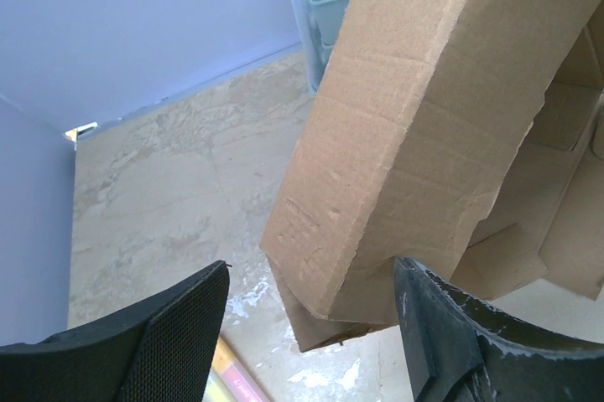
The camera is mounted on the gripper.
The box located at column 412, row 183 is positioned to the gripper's right.
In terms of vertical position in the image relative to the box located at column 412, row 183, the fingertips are further down.
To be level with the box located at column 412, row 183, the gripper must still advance 1.7 centimetres.
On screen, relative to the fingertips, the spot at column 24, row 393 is lower.
